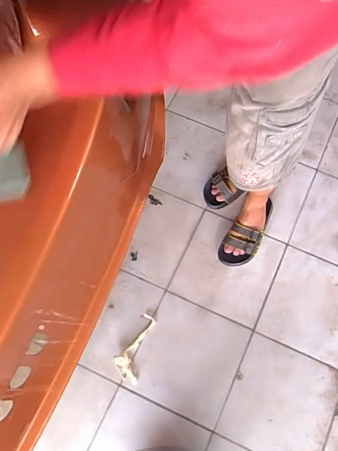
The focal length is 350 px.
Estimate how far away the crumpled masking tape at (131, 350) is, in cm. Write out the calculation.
Edge pixels: (147, 312), (125, 380)
Actual span ≈ 21.2 cm
Apparent span = sqrt((147 - 125)^2 + (380 - 312)^2) = 71 px
Distance = focal length * actual span / apparent span = 350 * 21.2 / 71 = 104.5 cm
